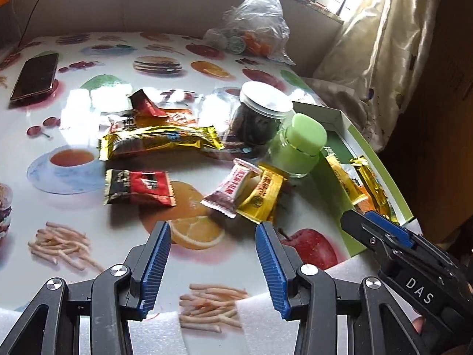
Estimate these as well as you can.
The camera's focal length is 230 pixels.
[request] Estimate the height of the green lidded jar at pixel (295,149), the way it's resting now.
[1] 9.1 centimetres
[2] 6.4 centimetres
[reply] 2
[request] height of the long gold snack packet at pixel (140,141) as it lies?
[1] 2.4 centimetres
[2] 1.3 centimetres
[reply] 1
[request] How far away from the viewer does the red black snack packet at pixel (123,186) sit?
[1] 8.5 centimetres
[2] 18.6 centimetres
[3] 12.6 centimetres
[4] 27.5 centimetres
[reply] 2
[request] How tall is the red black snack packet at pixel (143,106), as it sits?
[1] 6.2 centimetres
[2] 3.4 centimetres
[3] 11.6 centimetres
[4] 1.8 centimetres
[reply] 2
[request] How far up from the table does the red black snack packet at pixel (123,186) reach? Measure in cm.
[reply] 1.9 centimetres
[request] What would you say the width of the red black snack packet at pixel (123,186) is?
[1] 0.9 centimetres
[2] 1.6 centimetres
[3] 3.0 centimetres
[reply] 3
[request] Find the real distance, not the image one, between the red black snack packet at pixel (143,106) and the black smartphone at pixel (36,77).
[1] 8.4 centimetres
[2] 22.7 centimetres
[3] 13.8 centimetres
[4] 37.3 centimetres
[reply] 2
